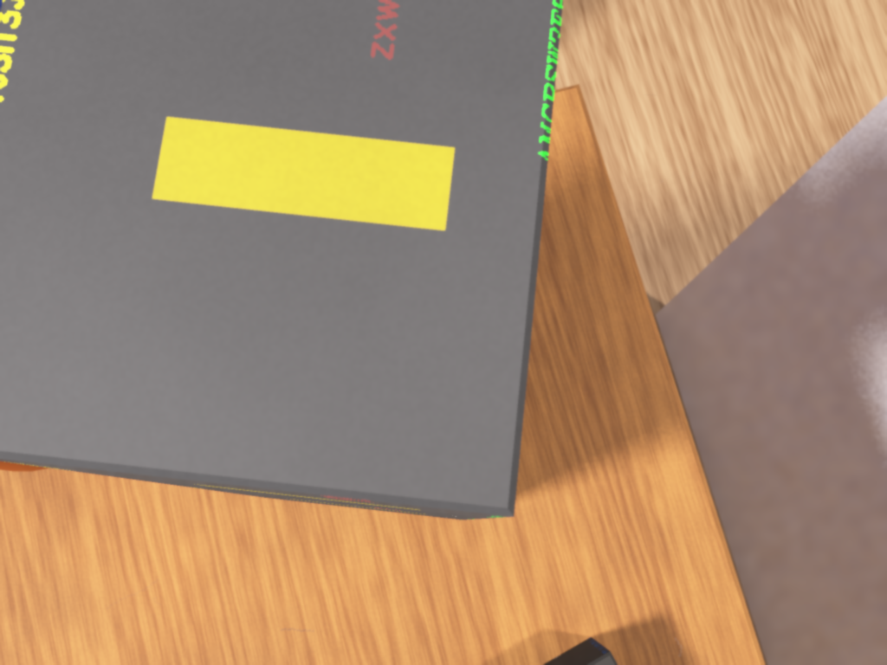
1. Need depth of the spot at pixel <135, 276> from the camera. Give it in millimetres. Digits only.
104
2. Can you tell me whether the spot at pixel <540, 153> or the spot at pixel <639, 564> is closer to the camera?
spot at pixel <540, 153>
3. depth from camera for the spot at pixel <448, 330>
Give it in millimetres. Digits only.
103
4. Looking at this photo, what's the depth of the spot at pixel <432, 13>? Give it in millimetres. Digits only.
111
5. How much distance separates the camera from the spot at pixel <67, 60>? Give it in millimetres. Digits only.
109
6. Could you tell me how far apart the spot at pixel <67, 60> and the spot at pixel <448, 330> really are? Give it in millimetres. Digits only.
53
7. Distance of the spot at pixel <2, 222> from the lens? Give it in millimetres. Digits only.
105
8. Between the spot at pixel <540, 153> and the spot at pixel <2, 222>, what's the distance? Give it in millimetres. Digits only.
60
